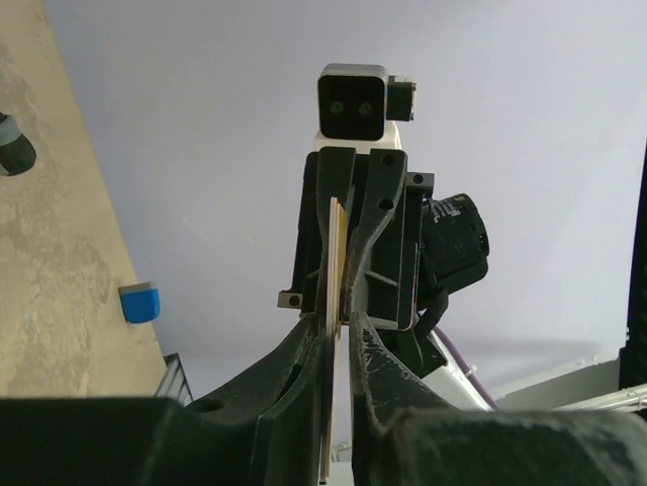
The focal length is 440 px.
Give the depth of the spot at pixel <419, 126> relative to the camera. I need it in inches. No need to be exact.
Depth: 27 in.
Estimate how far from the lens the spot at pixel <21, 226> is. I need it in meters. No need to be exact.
That's 0.43 m.
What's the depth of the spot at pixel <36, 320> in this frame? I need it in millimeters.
420 mm, roughly.
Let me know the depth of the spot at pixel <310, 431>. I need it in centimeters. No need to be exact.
Roughly 9 cm.
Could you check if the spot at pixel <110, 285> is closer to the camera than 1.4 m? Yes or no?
Yes
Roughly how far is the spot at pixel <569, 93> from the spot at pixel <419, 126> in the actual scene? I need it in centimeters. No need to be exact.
Straight line: 28 cm.
